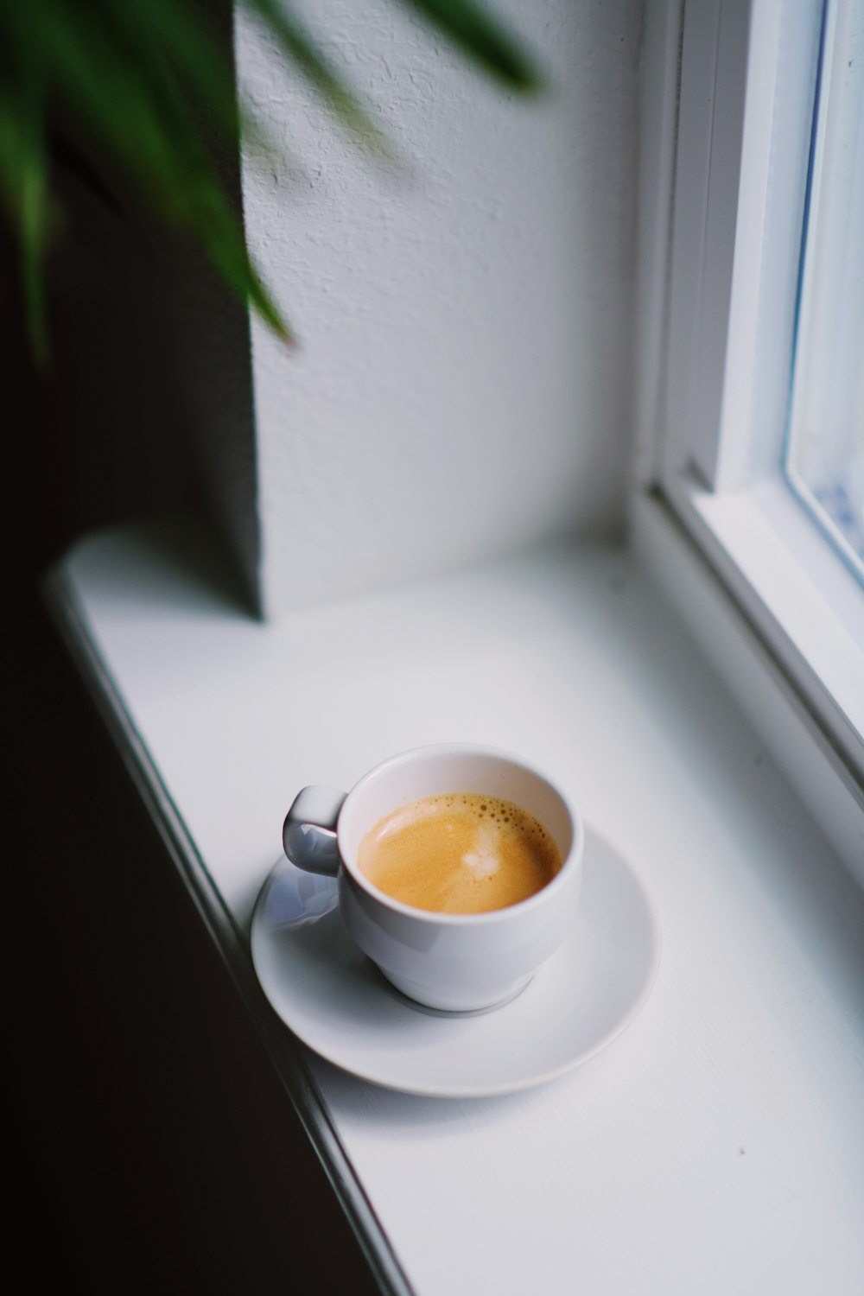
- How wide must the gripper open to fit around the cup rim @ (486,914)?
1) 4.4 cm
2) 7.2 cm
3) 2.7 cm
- 2) 7.2 cm
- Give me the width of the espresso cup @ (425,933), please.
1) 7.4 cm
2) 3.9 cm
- 1) 7.4 cm
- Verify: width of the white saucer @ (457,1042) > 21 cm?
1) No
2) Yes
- 1) No
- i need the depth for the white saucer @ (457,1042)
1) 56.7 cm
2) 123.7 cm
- 1) 56.7 cm
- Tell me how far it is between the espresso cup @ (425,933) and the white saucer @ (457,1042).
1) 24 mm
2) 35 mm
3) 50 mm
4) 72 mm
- 3) 50 mm
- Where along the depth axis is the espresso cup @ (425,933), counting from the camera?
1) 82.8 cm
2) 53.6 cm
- 2) 53.6 cm
